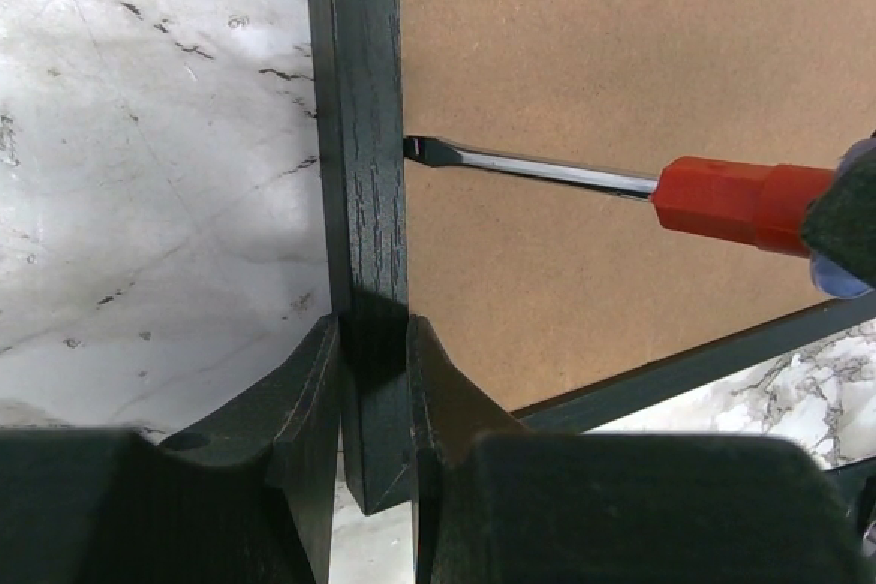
- L/R of the screwdriver w.r.t. gripper: right
